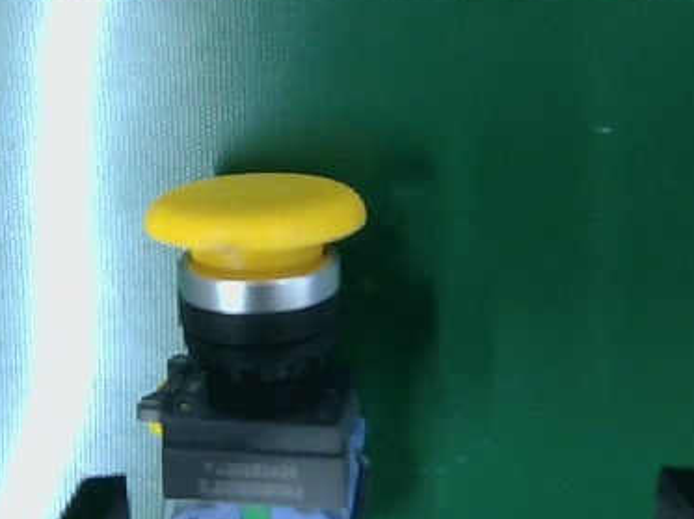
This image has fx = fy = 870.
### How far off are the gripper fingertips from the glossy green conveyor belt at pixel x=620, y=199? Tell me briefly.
Close to 7.1 centimetres.

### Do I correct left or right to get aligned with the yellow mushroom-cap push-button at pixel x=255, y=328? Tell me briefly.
Left for the yellow mushroom-cap push-button at pixel x=255, y=328.

